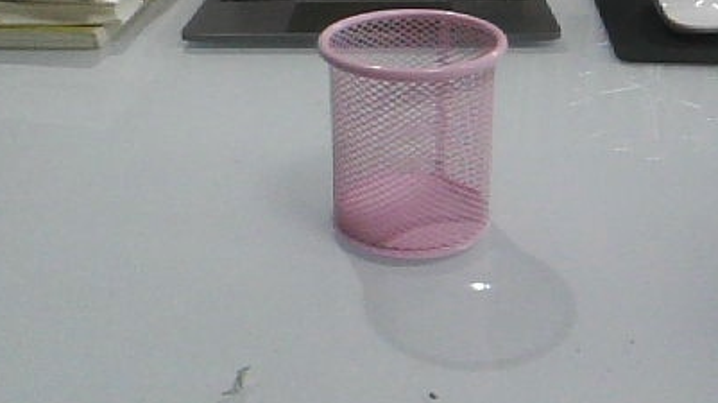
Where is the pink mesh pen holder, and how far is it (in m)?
(414, 92), 0.385 m
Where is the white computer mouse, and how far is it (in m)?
(693, 8), 0.707 m
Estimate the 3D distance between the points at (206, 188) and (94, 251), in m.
0.08
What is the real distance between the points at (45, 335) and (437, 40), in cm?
23.1
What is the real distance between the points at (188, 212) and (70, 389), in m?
0.14
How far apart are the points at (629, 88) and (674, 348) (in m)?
0.29
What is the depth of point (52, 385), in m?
0.35
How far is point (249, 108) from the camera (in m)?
0.60
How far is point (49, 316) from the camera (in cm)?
38.9
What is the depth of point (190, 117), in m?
0.58
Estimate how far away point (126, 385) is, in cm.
34.7
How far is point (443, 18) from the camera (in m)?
0.45
